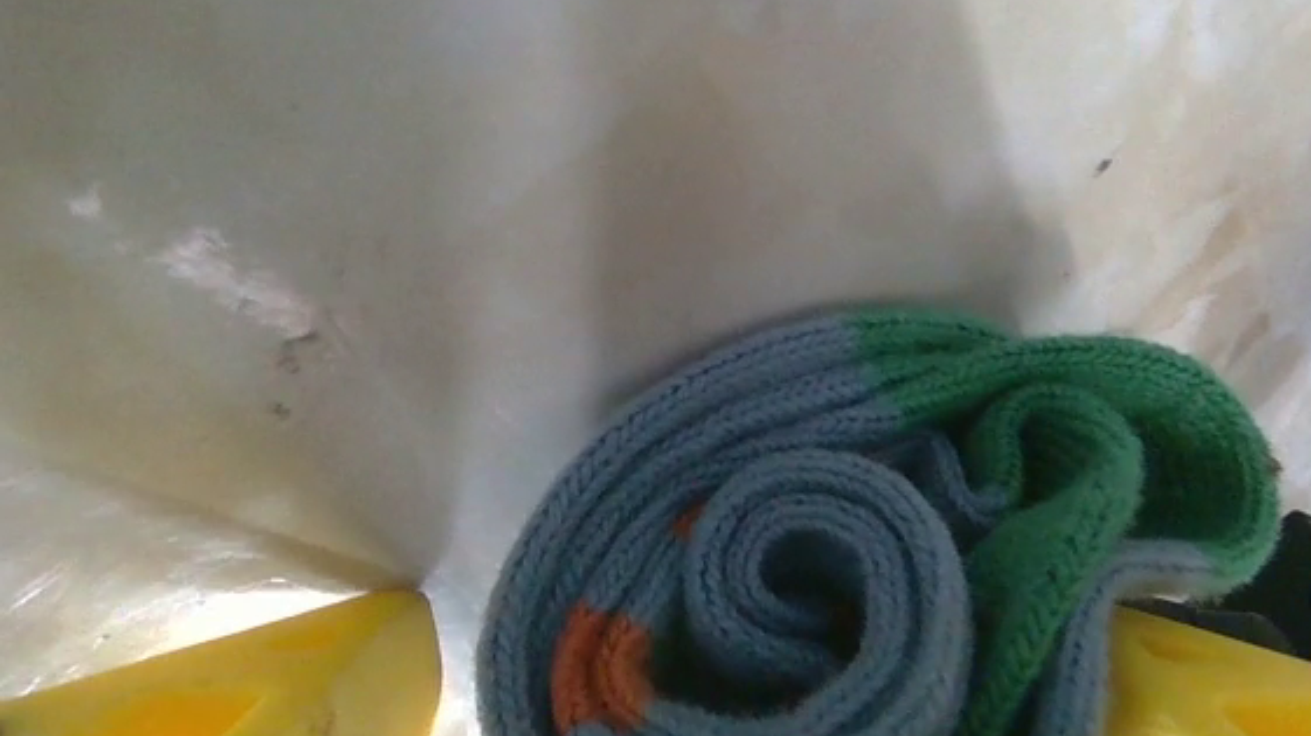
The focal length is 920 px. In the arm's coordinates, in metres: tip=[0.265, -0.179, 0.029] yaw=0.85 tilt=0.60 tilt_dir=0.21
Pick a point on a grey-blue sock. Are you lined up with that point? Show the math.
Grey-blue sock: pixel (772, 627)
Spot straight below the gripper: (670, 519)
Offset right in the image ≈ 0.000 m
Offset up in the image ≈ 0.015 m, after correcting for the viewing angle (in raw pixels, the point is below the landing spot)
Image right, in the arm's axes = (cos(yaw), sin(yaw)) = (cos(0.85), sin(0.85)) = (0.660, 0.751)
Image up, in the arm's axes = (-sin(yaw), cos(yaw)) = (-0.751, 0.660)
Move = offset right × image right + offset up × image up = 0.000 × (0.660, 0.751) + 0.015 × (-0.751, 0.660) = (-0.011, 0.010) m
Target = tip + move = (0.265, -0.179) + (-0.011, 0.010) = (0.254, -0.169) m
Distance to move = √((-0.011)² + 0.010²) = 0.015 m
Lined up (within 0.02 m)? 0.015 < 0.02, so yes
